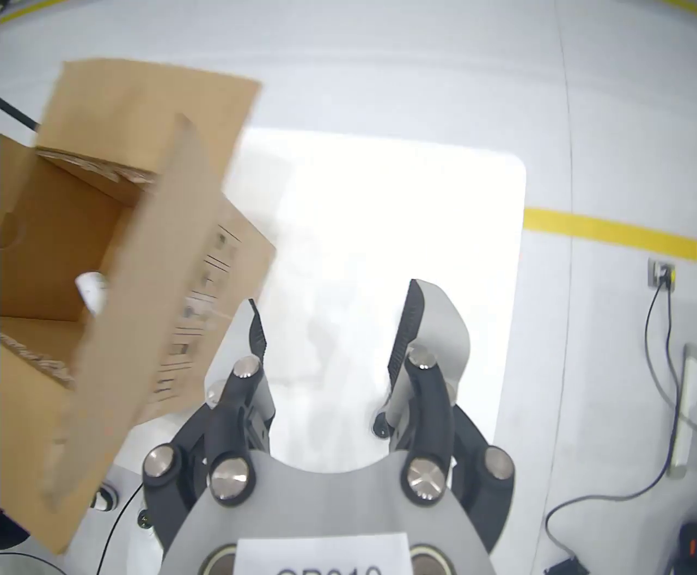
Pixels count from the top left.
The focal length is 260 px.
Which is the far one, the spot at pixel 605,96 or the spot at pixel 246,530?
The spot at pixel 605,96.

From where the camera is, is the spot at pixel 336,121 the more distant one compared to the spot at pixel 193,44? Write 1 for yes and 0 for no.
0

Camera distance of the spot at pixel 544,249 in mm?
Approximately 964 millimeters.

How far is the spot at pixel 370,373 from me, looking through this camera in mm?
Approximately 367 millimeters.

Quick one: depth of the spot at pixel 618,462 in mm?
Approximately 805 millimeters.

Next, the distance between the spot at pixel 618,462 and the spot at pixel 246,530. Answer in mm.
Approximately 1320 millimeters.

